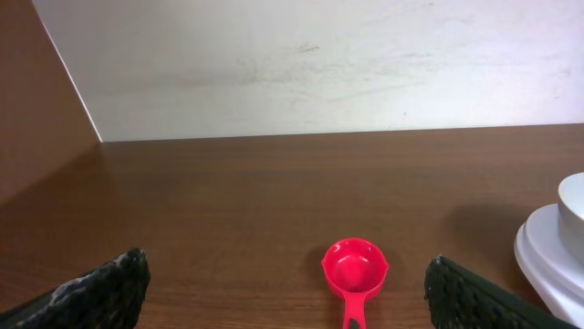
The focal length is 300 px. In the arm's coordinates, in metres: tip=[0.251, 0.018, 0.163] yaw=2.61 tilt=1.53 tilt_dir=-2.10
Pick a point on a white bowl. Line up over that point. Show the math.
White bowl: at (570, 190)
Where the gripper would land: below the image
Offset right in the image ≈ 0.238 m
Offset up in the image ≈ 0.149 m
Image right, in the arm's axes = (cos(yaw), sin(yaw)) = (cos(2.61), sin(2.61)) = (-0.862, 0.507)
Image up, in the arm's axes = (-sin(yaw), cos(yaw)) = (-0.507, -0.862)
Move = offset right × image right + offset up × image up = 0.238 × (-0.862, 0.507) + 0.149 × (-0.507, -0.862) = (-0.281, -0.008) m
New position = tip + move = (0.251, 0.018) + (-0.281, -0.008) = (-0.030, 0.010) m
Length of the move = √((-0.281)² + (-0.008)²) = 0.281 m
Lined up to begin with (within 0.02 m)? 0.281 ≥ 0.02, so no
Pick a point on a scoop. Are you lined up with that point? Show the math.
Scoop: at (356, 265)
Where the gripper would land: below the image
Offset right in the image ≈ 0.048 m
Offset up in the image ≈ 0.145 m
Image right, in the arm's axes = (cos(yaw), sin(yaw)) = (cos(2.61), sin(2.61)) = (-0.862, 0.507)
Image up, in the arm's axes = (-sin(yaw), cos(yaw)) = (-0.507, -0.862)
Move = offset right × image right + offset up × image up = 0.048 × (-0.862, 0.507) + 0.145 × (-0.507, -0.862) = (-0.115, -0.101) m
New position = tip + move = (0.251, 0.018) + (-0.115, -0.101) = (0.136, -0.083) m
Length of the move = √((-0.115)² + (-0.101)²) = 0.153 m
Lined up (within 0.02 m)? 0.153 ≥ 0.02, so no
